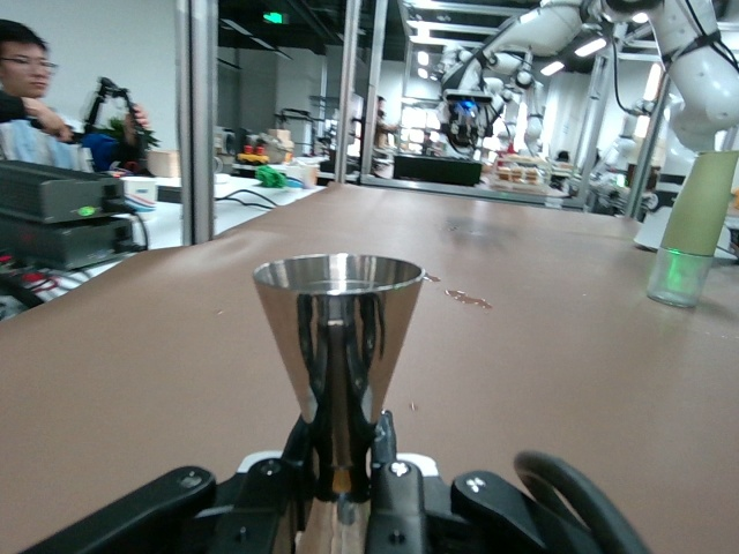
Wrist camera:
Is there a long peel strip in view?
No.
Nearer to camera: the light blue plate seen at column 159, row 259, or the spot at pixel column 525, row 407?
I can't tell, because I don't see any light blue plate.
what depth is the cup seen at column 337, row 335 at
10.1 cm.
